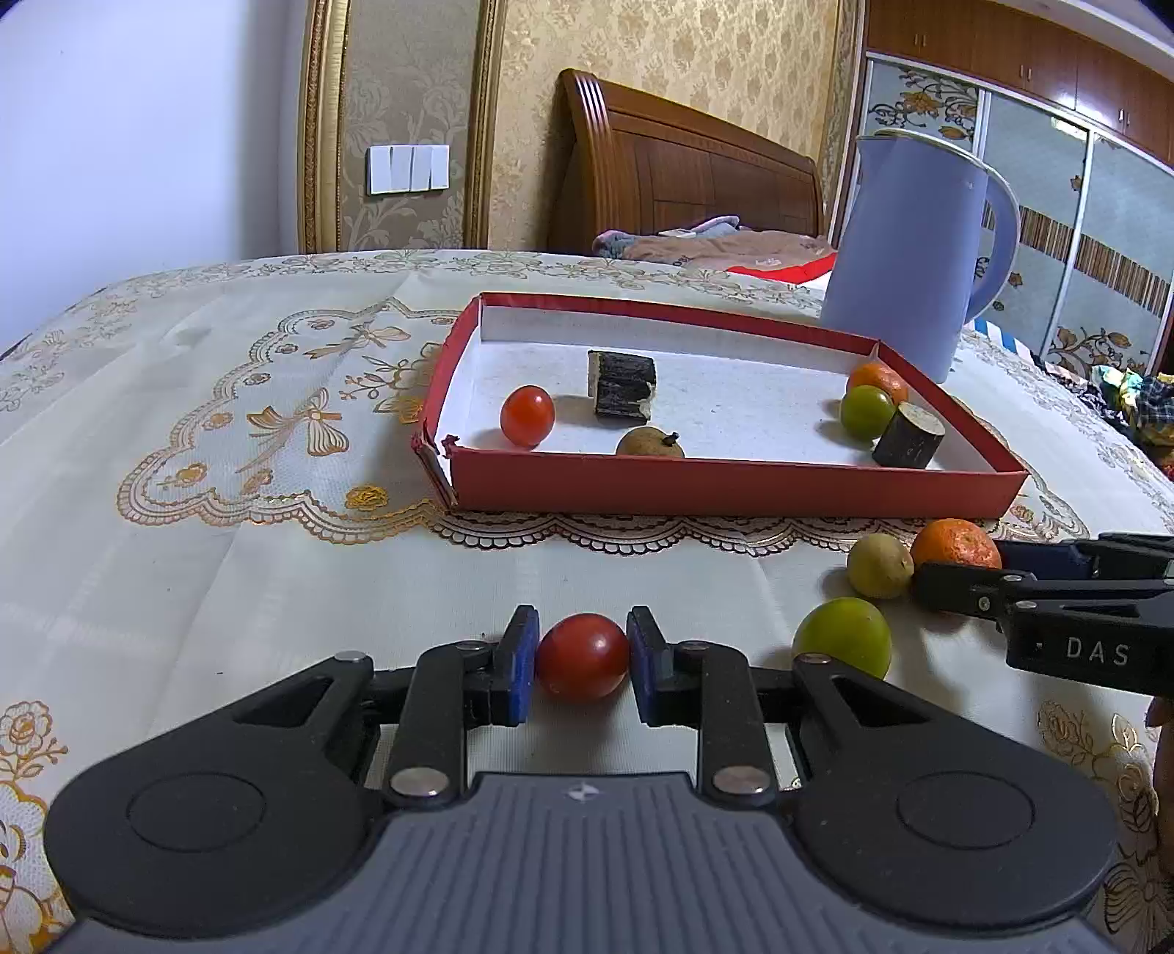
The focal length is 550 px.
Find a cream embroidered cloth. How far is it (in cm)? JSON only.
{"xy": [221, 441], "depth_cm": 24.2}
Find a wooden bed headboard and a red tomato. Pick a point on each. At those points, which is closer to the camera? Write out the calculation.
Wooden bed headboard: pixel (683, 177), depth ≈ 140.2 cm
Red tomato: pixel (582, 657), depth ≈ 13.1 cm
Compare the depths: 13.1 < 140.2
Answer: red tomato
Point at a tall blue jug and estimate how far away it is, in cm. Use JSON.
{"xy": [914, 254], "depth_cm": 40.0}
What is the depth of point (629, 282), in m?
0.555
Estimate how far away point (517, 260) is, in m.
0.597
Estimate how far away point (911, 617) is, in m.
0.194
